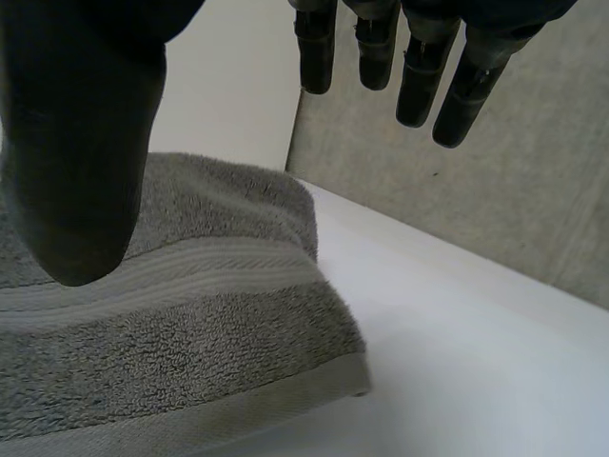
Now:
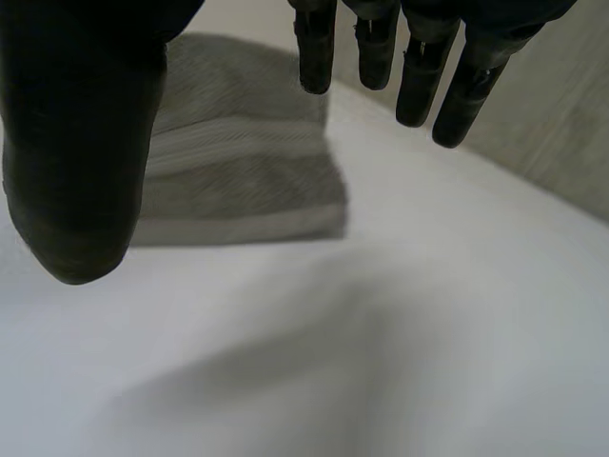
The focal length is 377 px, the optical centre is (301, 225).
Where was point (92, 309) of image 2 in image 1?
out of view
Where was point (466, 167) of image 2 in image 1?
[486, 279]
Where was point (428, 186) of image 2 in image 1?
[452, 313]
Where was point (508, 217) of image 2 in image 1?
[561, 347]
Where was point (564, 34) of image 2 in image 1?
[565, 130]
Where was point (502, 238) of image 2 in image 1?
[569, 384]
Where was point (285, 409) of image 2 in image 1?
out of view
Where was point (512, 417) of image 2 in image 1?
out of view
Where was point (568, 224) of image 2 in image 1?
out of view
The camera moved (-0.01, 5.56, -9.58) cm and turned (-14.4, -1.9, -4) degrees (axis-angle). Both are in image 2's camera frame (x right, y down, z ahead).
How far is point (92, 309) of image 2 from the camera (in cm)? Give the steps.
Same point in image 1: out of view, so can't triangulate
Depth by eye ≈ 28.3 cm
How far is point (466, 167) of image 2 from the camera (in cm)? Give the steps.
Same point in image 1: (486, 279)
Lens distortion: small
With the camera's turn undone = (486, 279) rotated by (14.4, 1.9, 4) degrees = (499, 197)
Parallax in x = 499 - 466 = 33 px
Pixels from centre = 499 - 301 = 198 px
Depth = (focal length · move right - pixels from centre · move ahead) / parallax = (377 · (-0.01) - 198 · (-9.58)) / 33 = (-3.77 - (-1896.84)) / 33 = 1893.07 / 33 = 57.4 cm
